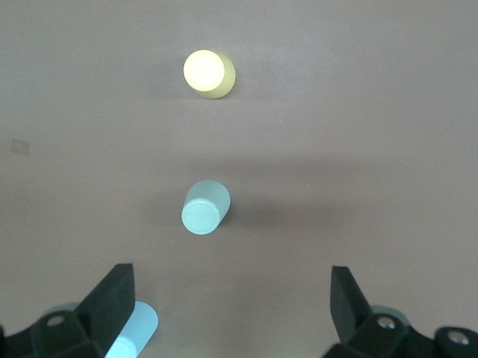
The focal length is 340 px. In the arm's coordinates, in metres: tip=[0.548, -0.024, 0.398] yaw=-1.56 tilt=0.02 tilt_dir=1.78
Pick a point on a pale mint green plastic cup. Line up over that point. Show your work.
Pale mint green plastic cup: pixel (207, 206)
Going straight down, the gripper lands at: (254, 159)
Gap right in the picture ≈ -0.067 m
Gap up in the picture ≈ -0.057 m
Picture right, in the arm's axes = (cos(yaw), sin(yaw)) = (cos(-1.56), sin(-1.56)) = (0.011, -1.000)
Picture up, in the arm's axes = (-sin(yaw), cos(yaw)) = (1.000, 0.011)
Move = gap right × picture right + gap up × picture up = -0.067 × (0.011, -1.000) + (-0.057) × (1.000, 0.011) = (-0.058, 0.066) m
Goal = tip + move = (0.548, -0.024) + (-0.058, 0.066) = (0.490, 0.042) m
Length of the move = √((-0.058)² + 0.066²) = 0.088 m
Lined up already (within 0.02 m)? 0.088 ≥ 0.02, so no
